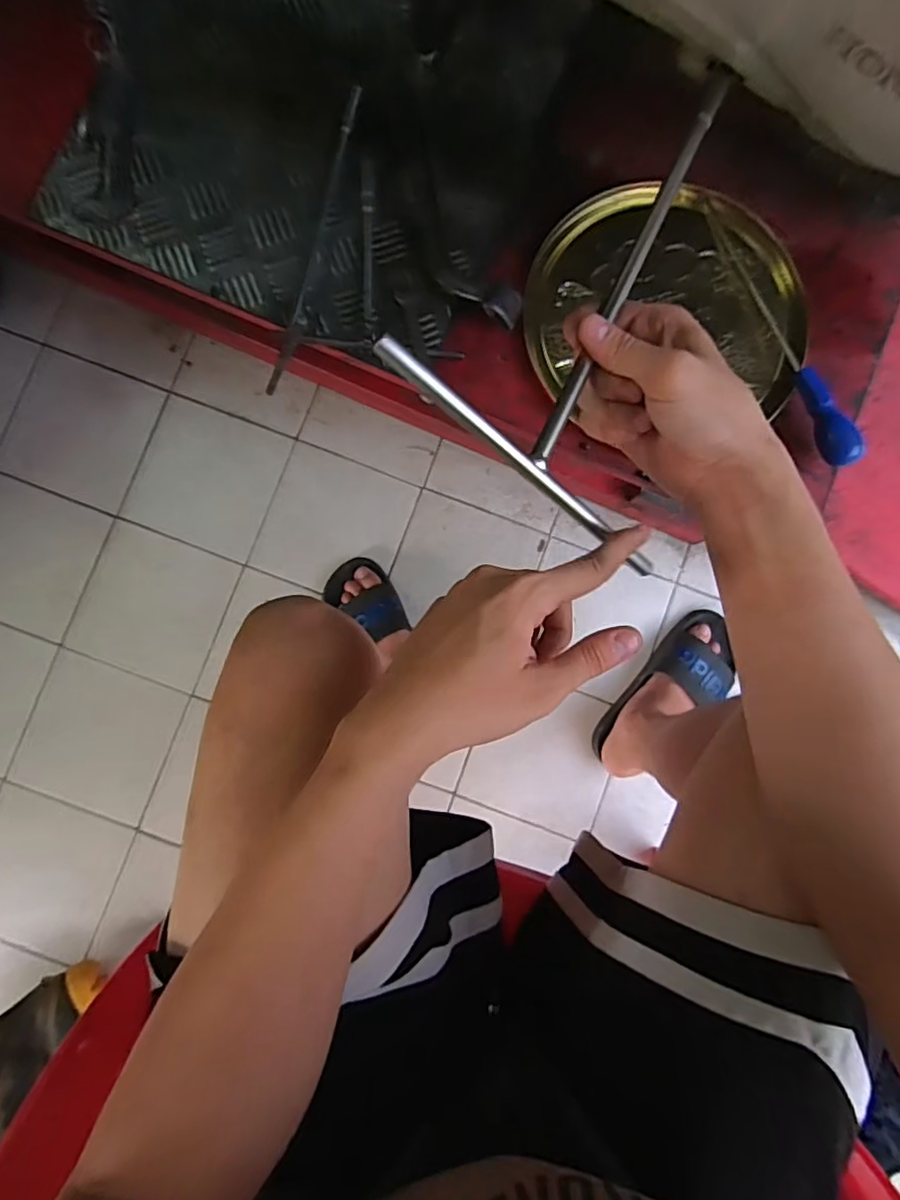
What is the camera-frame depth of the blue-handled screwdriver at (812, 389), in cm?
54.7
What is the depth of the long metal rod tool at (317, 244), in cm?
55.5
